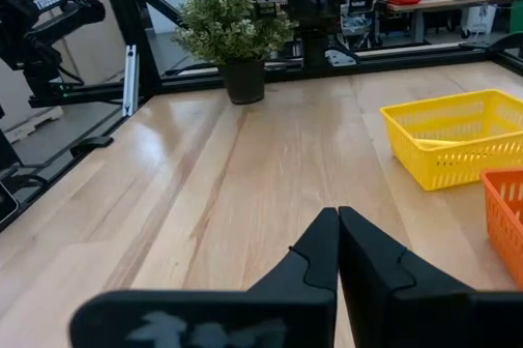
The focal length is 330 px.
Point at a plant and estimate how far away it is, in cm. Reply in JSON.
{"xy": [226, 37], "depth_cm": 51.8}
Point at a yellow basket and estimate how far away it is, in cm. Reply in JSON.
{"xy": [493, 141], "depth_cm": 30.9}
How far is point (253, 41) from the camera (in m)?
0.524
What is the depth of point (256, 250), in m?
0.294
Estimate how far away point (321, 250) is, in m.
0.073
